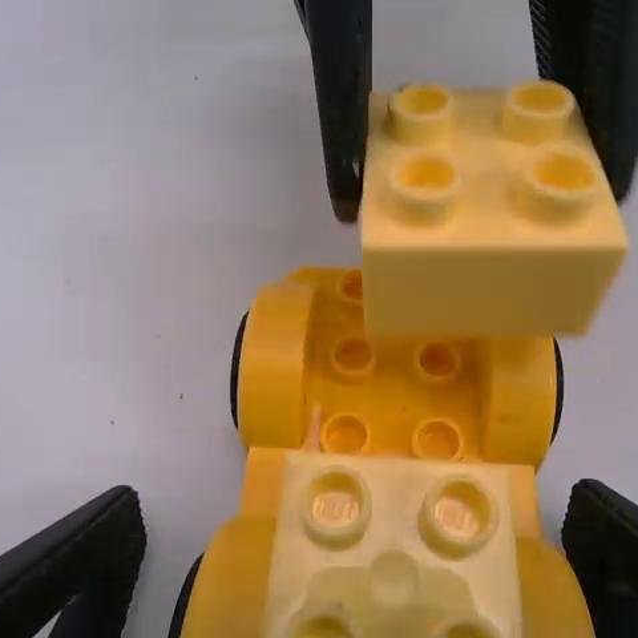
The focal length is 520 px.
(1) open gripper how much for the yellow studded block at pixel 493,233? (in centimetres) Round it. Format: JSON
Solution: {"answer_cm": 3}
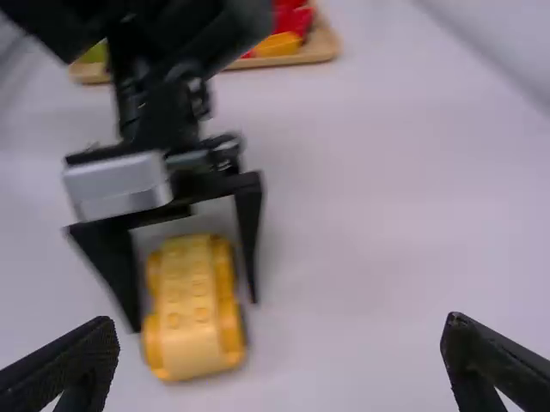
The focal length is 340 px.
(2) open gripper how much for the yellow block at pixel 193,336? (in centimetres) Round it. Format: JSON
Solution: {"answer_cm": 5}
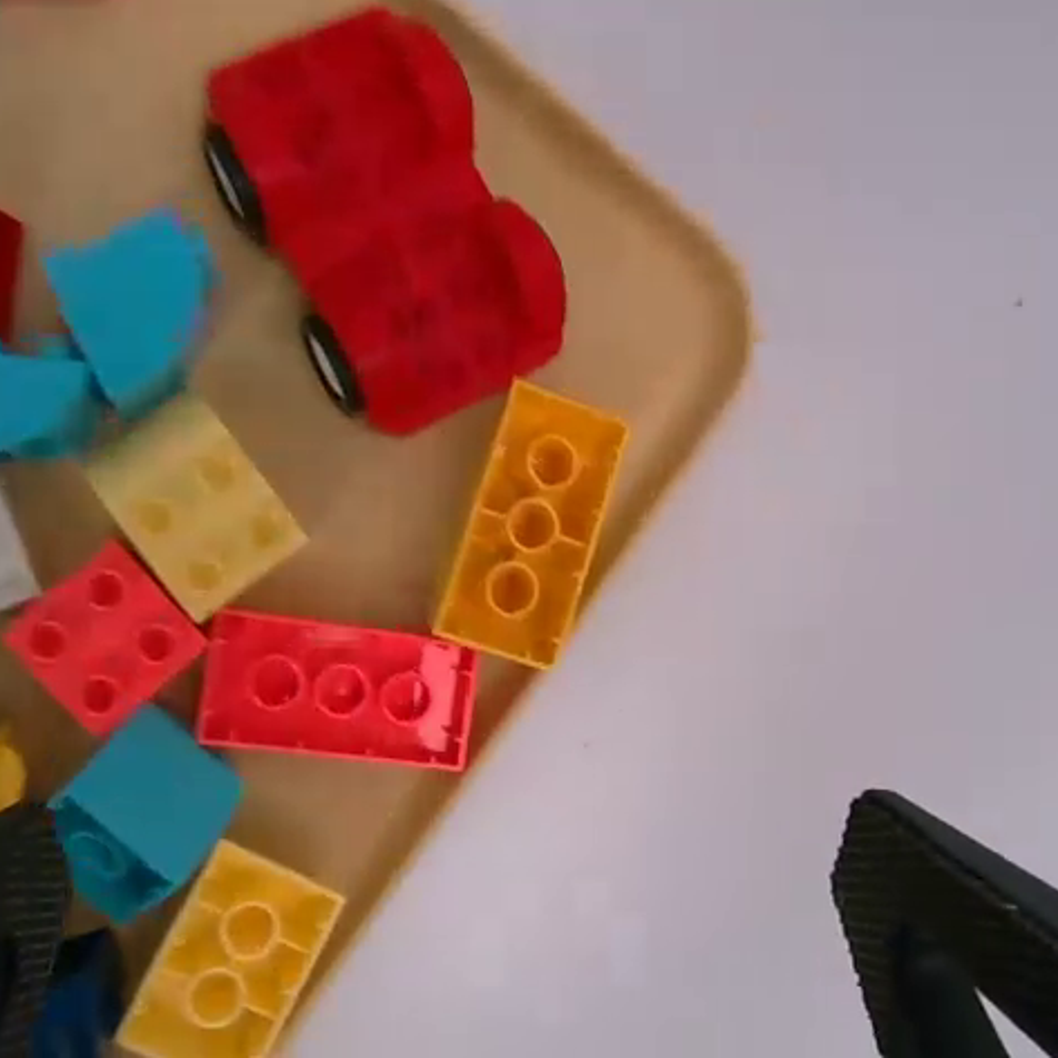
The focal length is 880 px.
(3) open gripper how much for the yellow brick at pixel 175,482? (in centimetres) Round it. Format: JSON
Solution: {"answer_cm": 3}
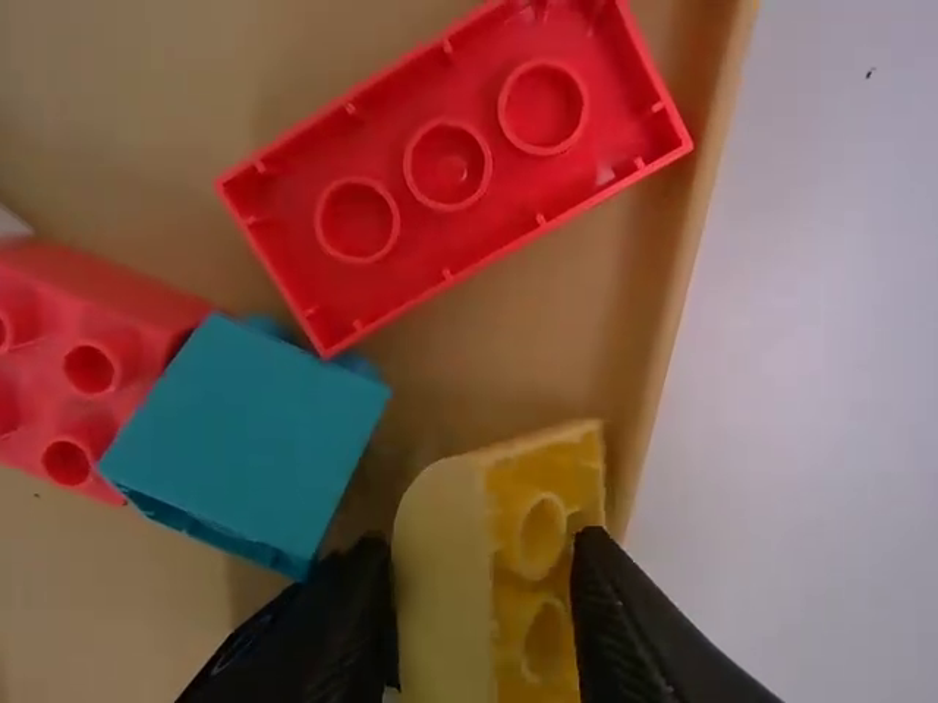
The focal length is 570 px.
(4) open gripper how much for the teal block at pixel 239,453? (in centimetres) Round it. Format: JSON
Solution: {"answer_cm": 3}
